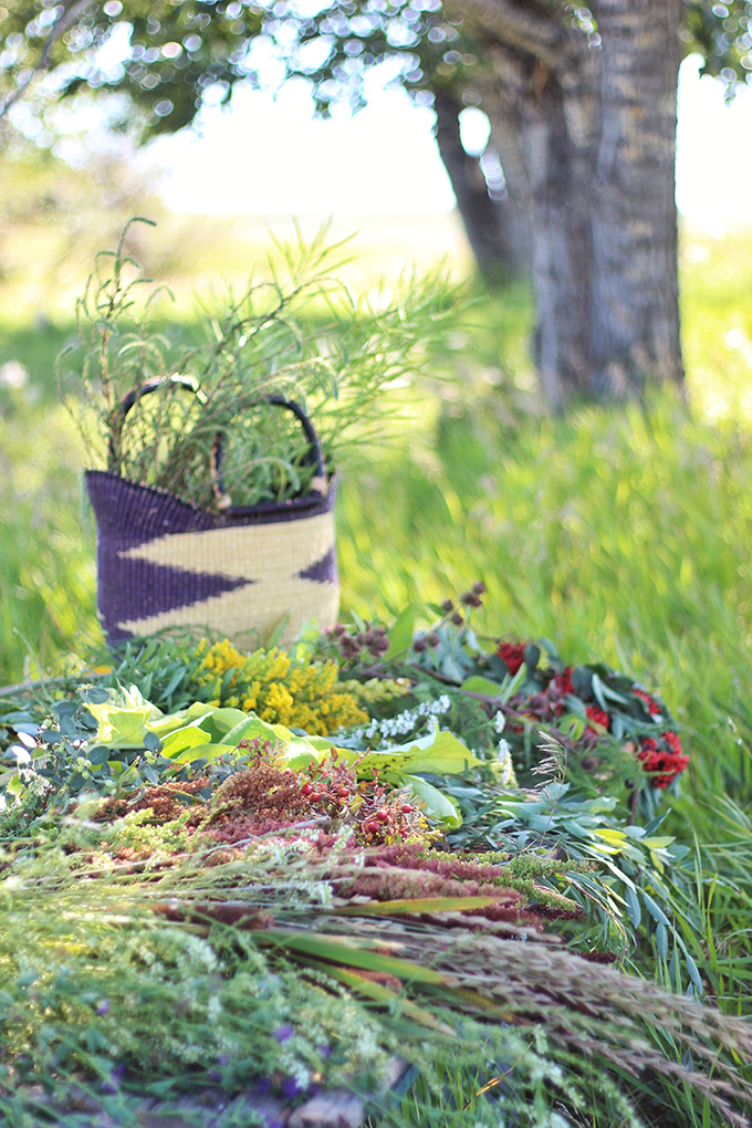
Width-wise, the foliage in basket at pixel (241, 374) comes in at 0.5 metres.
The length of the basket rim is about 0.3 metres.
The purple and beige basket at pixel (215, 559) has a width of 0.3 metres.
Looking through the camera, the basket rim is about 1.5 metres away.
